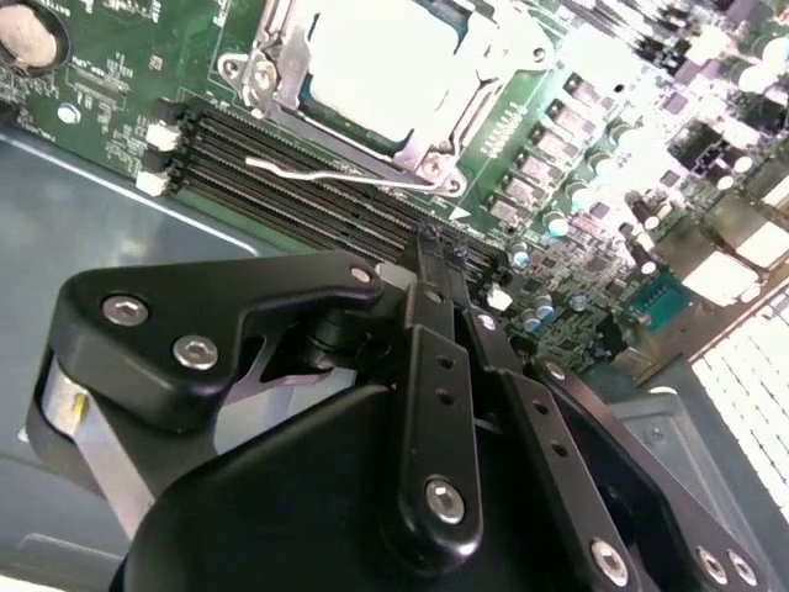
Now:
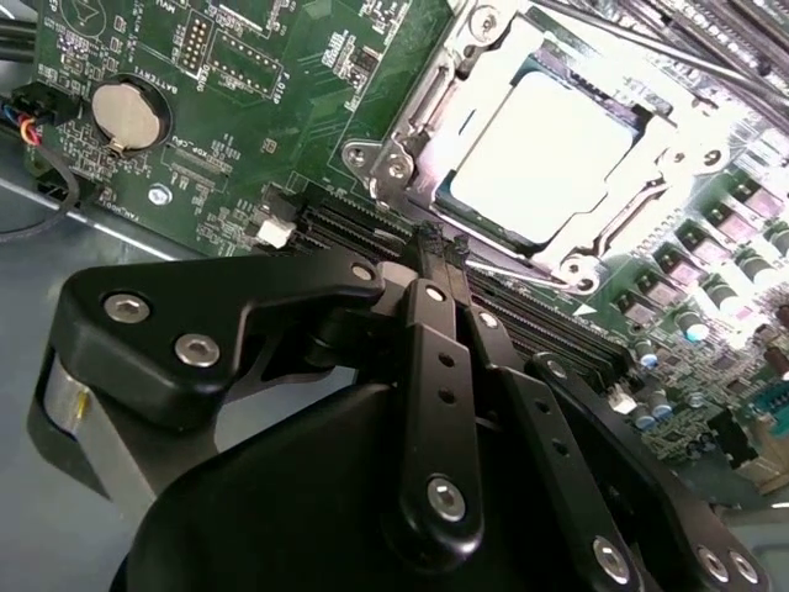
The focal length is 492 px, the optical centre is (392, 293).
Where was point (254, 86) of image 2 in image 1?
[134, 6]
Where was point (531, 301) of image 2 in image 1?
[409, 206]
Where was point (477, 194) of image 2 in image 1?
[339, 97]
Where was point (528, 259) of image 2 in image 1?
[393, 160]
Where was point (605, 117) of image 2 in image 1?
[430, 15]
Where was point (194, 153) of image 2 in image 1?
[93, 73]
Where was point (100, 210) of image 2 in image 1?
[18, 130]
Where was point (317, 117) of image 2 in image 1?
[192, 33]
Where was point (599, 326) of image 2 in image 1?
[476, 229]
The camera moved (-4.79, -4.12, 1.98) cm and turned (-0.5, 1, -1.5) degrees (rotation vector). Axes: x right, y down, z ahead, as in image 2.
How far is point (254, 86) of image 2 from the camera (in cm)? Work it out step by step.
In image 1: (134, 6)
Lens distortion: small
With the camera's turn undone = (134, 6) rotated by (0.5, -1, 1.5) degrees = (129, -9)
Parallax in x = 129 - 254 = -125 px
Pixels from centre = 129 - 392 = -263 px
Depth = (focal length * move right - pixels from centre * move ahead) / parallax = (492 * (-4.79) - (-263) * 1.98) / (-125) = (-2356.68 - (-520.74)) / (-125) = -1835.94 / (-125) = 14.7 cm
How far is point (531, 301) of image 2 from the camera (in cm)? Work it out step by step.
In image 1: (409, 206)
Lens distortion: small
With the camera's turn undone = (409, 206) rotated by (0.5, -1, 1.5) degrees = (403, 202)
Parallax in x = 403 - 531 = -128 px
Pixels from centre = 403 - 392 = 11 px
Depth = (focal length * move right - pixels from centre * move ahead) / parallax = (492 * (-4.79) - 11 * 1.98) / (-128) = (-2356.68 - 21.78) / (-128) = -2378.46 / (-128) = 18.6 cm
